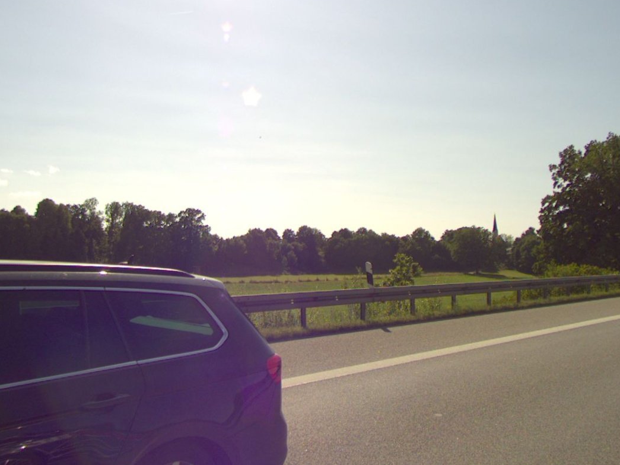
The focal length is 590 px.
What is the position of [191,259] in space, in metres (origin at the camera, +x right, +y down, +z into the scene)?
(-0.76, 0.17, 3.71)

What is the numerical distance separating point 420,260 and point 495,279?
12055 millimetres

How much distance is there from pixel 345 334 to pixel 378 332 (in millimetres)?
629

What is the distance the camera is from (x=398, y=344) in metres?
9.67

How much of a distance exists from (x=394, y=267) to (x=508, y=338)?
1731 centimetres

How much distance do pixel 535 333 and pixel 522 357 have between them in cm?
280

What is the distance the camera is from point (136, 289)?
2.70 metres

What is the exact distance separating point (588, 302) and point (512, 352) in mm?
10955

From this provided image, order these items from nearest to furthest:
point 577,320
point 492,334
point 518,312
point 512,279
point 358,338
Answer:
point 358,338 → point 492,334 → point 577,320 → point 518,312 → point 512,279

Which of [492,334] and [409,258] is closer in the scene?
[492,334]

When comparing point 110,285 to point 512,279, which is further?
point 512,279

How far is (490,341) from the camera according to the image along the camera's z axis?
10791 millimetres

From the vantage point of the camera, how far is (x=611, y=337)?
1135cm

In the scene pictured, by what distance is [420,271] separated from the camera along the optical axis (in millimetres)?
29505

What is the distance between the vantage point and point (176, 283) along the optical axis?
2916 mm

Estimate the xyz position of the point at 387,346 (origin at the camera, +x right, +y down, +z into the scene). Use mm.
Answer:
(1155, 1712, 9400)

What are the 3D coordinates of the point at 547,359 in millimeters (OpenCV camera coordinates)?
(3274, 1727, 8839)

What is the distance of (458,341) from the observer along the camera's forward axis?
33.8 ft

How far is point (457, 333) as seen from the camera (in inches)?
449

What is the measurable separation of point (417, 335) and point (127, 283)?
8654 mm

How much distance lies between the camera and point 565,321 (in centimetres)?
1361

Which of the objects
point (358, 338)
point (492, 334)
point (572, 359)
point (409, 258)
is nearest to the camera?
point (572, 359)
